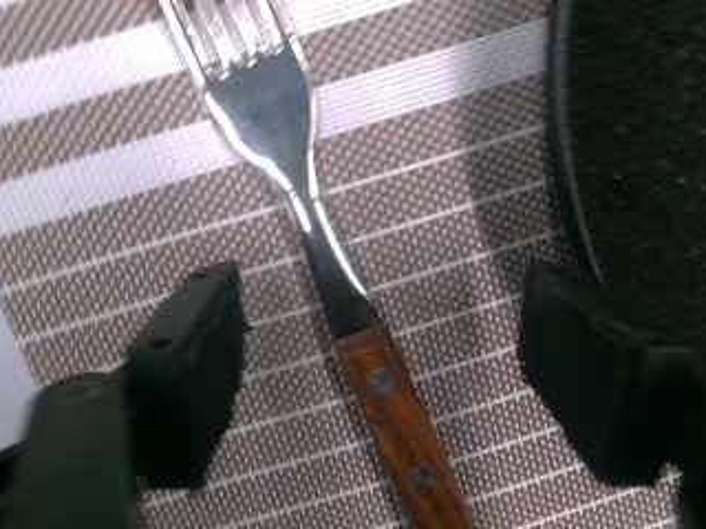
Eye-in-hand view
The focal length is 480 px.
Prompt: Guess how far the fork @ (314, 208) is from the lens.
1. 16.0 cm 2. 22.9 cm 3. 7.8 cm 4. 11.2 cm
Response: 4. 11.2 cm

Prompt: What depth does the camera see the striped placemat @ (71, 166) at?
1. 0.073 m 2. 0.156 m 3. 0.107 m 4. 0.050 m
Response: 3. 0.107 m

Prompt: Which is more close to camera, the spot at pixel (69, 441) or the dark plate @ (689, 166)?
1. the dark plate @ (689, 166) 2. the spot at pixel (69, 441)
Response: 2. the spot at pixel (69, 441)

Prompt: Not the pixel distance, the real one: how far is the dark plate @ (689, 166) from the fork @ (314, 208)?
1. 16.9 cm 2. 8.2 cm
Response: 2. 8.2 cm

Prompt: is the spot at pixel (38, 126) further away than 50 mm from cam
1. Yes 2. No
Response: 1. Yes

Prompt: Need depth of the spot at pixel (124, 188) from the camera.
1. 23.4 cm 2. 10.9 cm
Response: 2. 10.9 cm

